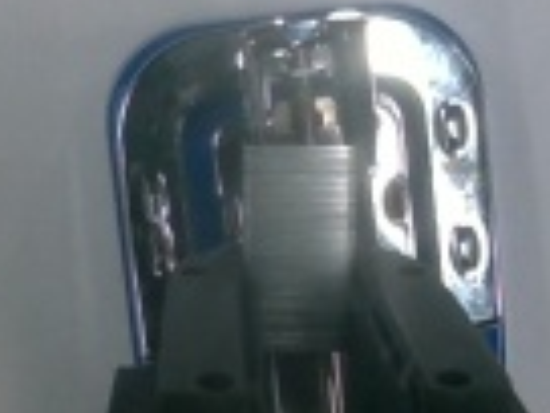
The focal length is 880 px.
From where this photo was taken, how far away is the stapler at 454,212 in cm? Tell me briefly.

It's about 13.0 cm away.

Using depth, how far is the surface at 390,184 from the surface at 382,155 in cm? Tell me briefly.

About 0.4 cm.

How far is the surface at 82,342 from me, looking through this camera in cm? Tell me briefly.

14.2 cm from the camera.

